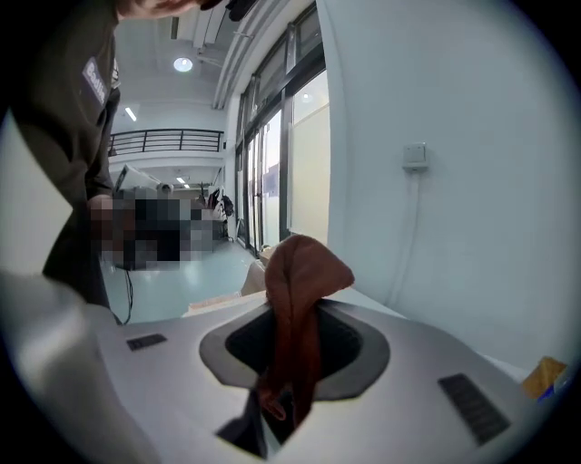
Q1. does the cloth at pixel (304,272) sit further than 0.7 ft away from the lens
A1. No

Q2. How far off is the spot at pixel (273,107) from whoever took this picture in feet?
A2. 5.1

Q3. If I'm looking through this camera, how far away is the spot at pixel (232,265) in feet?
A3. 7.1

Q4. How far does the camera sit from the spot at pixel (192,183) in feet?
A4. 12.3

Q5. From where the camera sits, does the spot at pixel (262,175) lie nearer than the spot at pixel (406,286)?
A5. No

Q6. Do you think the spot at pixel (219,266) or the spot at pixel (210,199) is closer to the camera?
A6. spot at pixel (219,266)

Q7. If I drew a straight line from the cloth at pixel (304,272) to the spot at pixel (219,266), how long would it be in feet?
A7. 7.8

